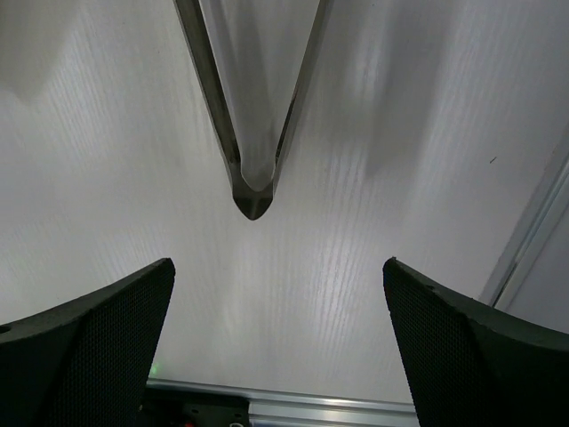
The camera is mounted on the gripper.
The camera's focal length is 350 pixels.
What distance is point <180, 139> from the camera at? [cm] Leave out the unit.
16.9
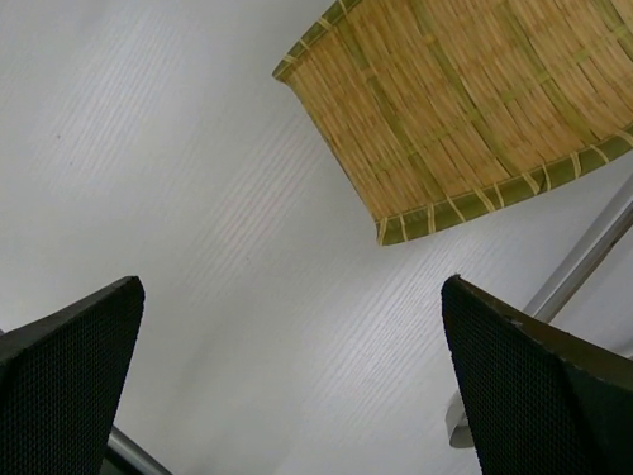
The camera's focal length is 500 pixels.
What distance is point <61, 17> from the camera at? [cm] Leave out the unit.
34.0
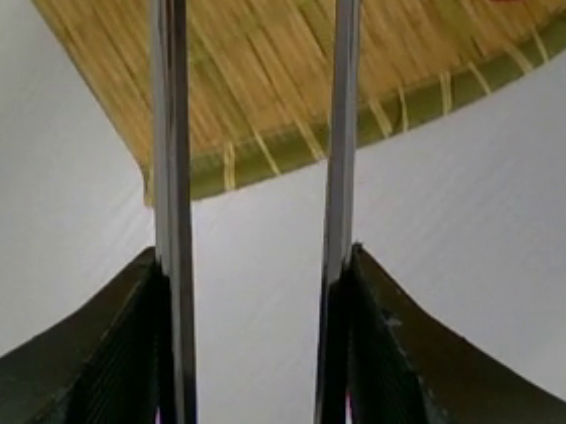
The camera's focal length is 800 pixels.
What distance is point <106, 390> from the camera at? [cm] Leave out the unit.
9.1
